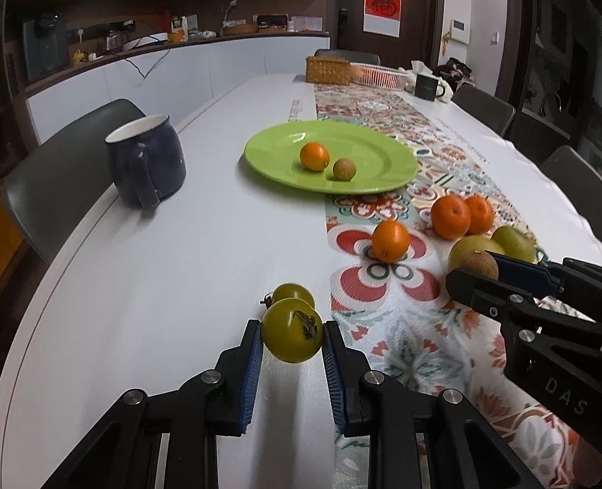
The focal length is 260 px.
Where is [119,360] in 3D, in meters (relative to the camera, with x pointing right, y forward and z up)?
(-0.125, 0.136, -0.078)

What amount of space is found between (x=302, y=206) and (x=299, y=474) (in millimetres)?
224

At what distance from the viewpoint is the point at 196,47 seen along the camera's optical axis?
1293 millimetres

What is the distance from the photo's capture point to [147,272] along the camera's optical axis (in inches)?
7.63

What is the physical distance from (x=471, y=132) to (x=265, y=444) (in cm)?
77.2

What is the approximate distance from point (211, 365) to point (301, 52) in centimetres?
204.3

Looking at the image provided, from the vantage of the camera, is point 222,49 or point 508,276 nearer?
point 508,276

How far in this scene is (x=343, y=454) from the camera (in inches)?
4.19

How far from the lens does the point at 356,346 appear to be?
155mm

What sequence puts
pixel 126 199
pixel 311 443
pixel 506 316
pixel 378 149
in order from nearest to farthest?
pixel 506 316, pixel 311 443, pixel 126 199, pixel 378 149

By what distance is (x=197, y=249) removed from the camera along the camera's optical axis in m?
0.214

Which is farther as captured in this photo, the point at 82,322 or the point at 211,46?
the point at 211,46

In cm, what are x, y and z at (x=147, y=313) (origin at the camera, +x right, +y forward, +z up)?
(-11.3, 16.6, -5.0)

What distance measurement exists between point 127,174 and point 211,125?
0.960 ft

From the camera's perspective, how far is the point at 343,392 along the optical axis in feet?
0.224

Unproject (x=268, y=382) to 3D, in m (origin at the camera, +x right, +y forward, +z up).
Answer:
(-0.019, 0.137, -0.080)

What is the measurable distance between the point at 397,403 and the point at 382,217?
210mm

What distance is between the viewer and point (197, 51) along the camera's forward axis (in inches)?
51.97

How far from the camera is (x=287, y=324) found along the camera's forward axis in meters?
0.101

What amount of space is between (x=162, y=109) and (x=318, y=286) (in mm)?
1395

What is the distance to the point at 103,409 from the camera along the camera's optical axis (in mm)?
109

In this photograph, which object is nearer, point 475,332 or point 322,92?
point 475,332

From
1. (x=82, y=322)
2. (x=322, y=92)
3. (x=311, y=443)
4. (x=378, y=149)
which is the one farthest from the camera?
(x=322, y=92)
